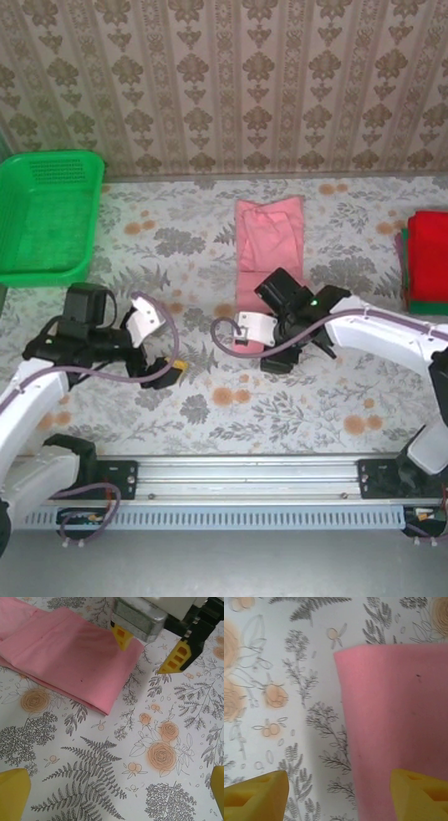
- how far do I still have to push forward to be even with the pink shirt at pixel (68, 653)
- Approximately 239 mm
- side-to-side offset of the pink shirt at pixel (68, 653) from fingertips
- Left 82 mm
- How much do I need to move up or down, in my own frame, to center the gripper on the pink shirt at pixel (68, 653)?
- Up 25 mm
